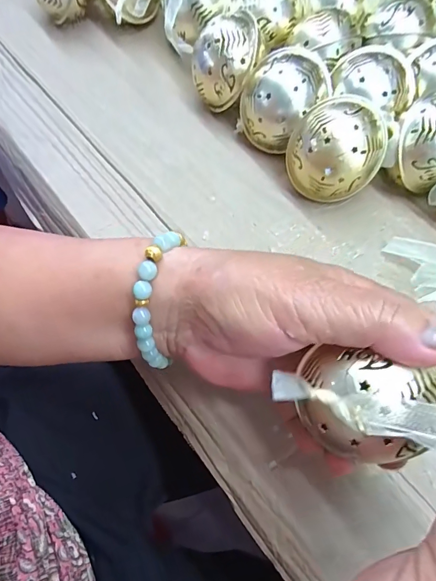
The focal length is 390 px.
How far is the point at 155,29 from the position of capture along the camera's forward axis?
41.1 cm

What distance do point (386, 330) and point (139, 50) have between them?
35.9 centimetres

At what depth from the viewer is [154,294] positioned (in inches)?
7.53

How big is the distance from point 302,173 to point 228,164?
0.209ft

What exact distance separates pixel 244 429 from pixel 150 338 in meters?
0.087

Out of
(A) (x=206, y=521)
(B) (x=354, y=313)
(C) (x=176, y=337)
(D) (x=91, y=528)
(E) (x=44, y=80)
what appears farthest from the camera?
(A) (x=206, y=521)

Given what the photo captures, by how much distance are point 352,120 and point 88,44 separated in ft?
0.858

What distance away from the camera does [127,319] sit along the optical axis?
0.200 meters

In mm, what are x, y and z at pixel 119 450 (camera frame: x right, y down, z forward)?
(-93, 151, 338)

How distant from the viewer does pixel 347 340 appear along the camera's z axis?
159 mm

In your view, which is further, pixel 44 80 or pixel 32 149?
pixel 44 80

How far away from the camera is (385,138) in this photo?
1.004ft

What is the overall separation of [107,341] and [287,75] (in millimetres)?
220

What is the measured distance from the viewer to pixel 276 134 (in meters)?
0.328

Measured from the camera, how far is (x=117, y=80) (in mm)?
377

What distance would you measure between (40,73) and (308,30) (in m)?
0.223

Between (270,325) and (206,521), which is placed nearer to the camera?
(270,325)

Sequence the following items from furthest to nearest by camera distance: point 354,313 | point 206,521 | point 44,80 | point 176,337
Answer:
1. point 206,521
2. point 44,80
3. point 176,337
4. point 354,313

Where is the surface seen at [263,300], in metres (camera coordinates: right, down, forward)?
(0.017, 0.007, 0.165)

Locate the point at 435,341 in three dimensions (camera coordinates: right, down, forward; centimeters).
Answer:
(7.6, 2.1, 15.2)

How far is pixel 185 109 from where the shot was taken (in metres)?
0.364

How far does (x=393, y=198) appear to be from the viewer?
0.333 metres

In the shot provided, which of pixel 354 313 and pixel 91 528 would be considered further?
pixel 91 528
